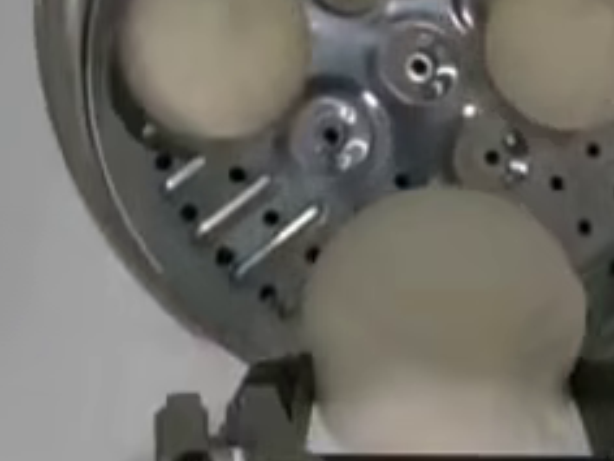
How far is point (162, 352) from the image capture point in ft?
1.66

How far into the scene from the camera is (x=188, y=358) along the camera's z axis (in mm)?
507

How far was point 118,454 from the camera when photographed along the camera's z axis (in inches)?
19.51

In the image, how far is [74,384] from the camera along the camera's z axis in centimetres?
50.0

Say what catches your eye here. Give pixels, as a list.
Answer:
- bun (446, 319)
